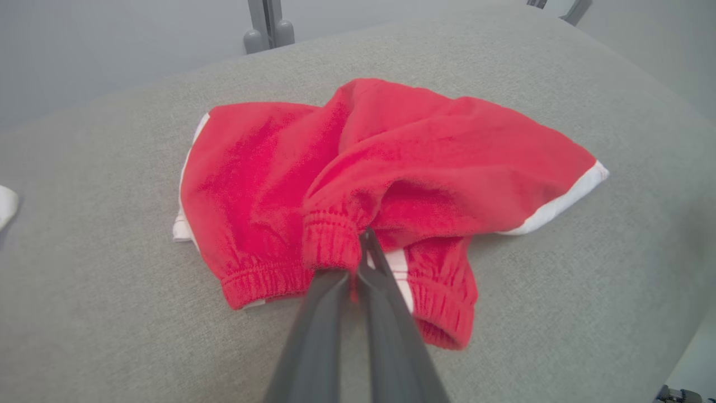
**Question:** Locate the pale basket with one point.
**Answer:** I can't find the pale basket in this picture.

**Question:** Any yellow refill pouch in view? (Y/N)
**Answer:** N

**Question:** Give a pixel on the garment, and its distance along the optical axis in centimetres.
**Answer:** <392, 162>, 14.1 centimetres

